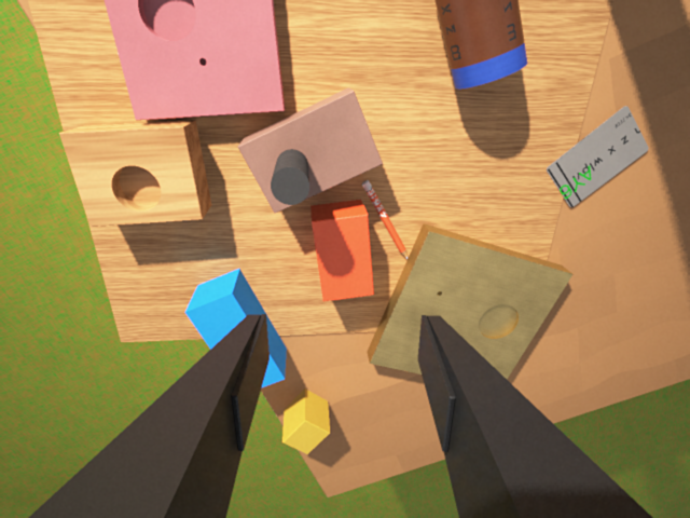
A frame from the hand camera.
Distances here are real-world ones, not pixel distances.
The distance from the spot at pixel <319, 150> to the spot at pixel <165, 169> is 4.8 inches.
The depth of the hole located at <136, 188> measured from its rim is 0.6 inches.
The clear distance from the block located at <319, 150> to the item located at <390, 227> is 0.7 inches.
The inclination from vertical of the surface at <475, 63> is 52°.
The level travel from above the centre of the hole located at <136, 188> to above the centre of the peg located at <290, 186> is 4.9 inches.
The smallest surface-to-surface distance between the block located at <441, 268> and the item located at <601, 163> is 2.4 inches.
